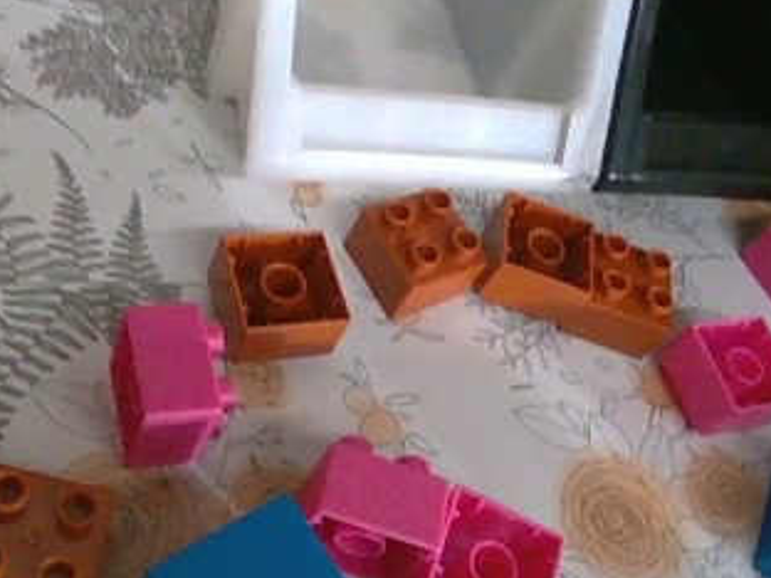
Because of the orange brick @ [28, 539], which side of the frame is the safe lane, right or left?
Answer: Right
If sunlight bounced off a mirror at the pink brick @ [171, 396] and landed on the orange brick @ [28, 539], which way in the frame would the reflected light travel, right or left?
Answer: Left
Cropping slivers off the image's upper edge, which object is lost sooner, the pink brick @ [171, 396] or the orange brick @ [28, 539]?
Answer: The pink brick
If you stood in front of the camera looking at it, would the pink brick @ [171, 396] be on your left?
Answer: No
